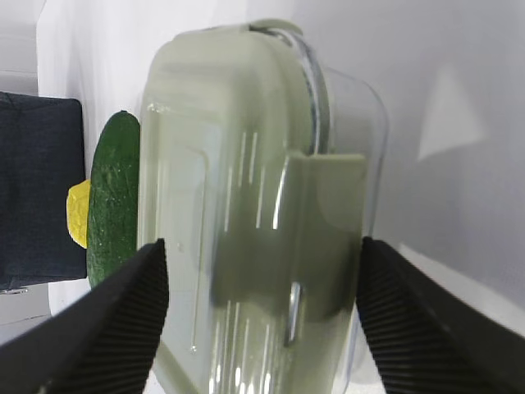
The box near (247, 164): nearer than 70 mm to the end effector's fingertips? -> Yep.
